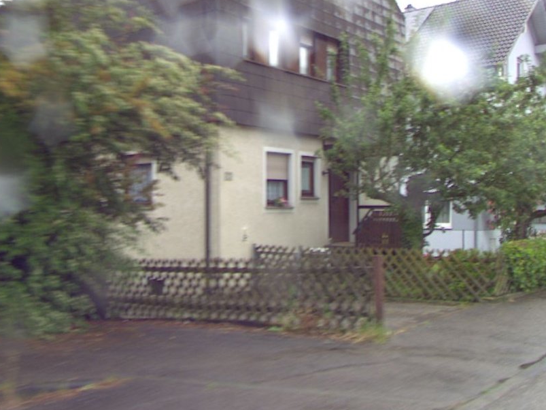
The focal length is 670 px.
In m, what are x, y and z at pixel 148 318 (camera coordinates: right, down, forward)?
(-1.89, 1.65, 10.06)

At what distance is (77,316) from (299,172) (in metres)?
8.18

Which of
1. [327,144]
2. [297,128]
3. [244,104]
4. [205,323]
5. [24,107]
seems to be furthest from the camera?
[327,144]

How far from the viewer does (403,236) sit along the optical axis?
14.3 metres

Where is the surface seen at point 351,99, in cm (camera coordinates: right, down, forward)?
(192, -256, 1758)

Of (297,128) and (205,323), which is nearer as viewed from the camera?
(205,323)

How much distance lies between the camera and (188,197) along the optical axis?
14048 mm

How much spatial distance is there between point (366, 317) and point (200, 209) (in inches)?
249

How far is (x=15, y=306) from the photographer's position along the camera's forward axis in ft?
23.4

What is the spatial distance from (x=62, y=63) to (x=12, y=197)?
1490 mm

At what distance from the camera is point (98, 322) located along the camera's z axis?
31.9 ft

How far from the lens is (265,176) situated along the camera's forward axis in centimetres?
1483

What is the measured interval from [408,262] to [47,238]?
8530 millimetres

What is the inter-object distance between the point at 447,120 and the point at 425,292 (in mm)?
3333

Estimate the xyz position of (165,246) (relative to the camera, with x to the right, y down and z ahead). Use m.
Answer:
(-2.33, 0.88, 14.45)

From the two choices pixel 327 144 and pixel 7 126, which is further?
pixel 327 144

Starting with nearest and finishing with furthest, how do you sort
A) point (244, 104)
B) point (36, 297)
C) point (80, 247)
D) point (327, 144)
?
point (36, 297) → point (80, 247) → point (244, 104) → point (327, 144)

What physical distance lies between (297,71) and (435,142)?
4062 millimetres

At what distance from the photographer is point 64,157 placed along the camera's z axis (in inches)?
304

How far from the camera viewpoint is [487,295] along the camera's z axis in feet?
38.2

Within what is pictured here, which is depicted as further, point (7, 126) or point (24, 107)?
point (7, 126)

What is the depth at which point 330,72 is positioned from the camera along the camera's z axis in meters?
17.7

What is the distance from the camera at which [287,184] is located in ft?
51.8
